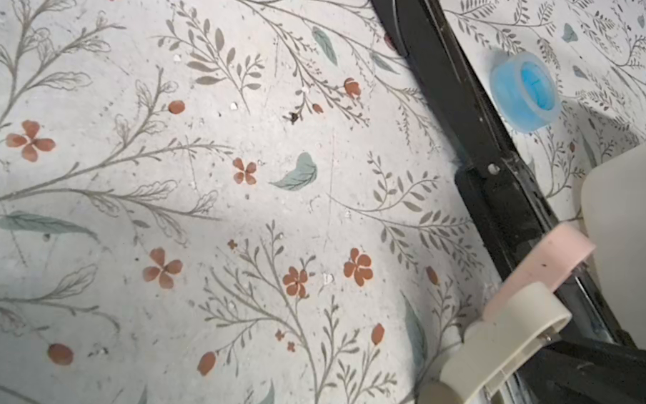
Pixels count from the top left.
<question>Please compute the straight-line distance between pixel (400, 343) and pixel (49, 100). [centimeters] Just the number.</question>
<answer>17.8</answer>
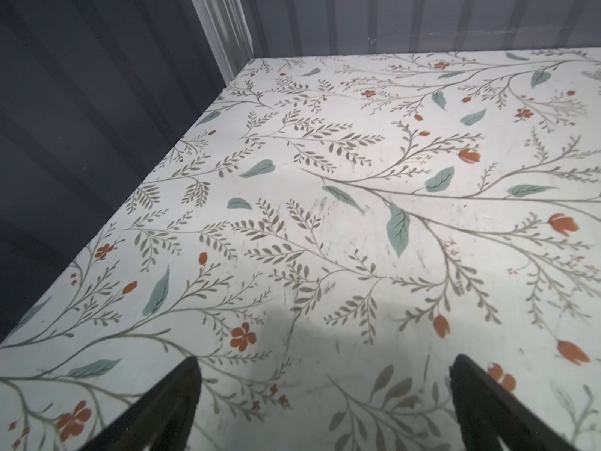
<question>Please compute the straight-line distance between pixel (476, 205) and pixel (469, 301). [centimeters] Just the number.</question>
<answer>6.7</answer>
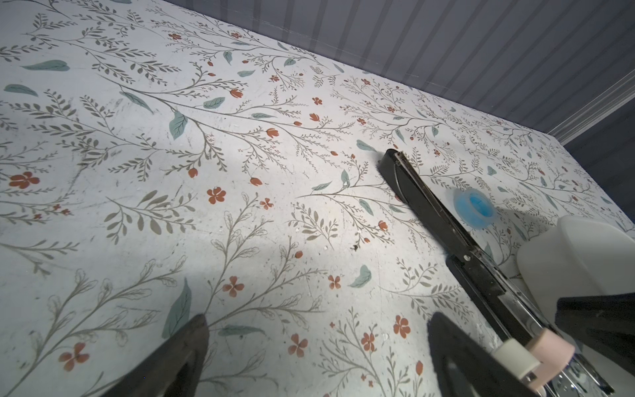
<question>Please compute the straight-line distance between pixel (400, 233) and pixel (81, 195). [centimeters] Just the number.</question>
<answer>28.7</answer>
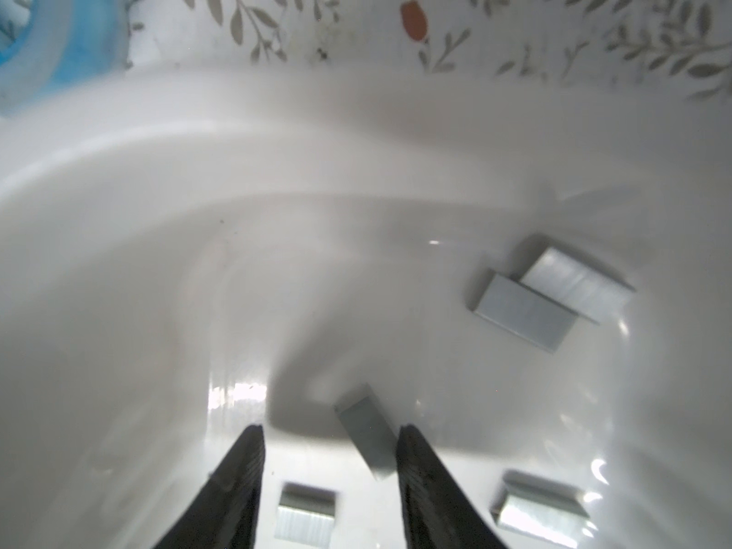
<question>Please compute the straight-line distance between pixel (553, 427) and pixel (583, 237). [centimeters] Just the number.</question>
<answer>5.8</answer>
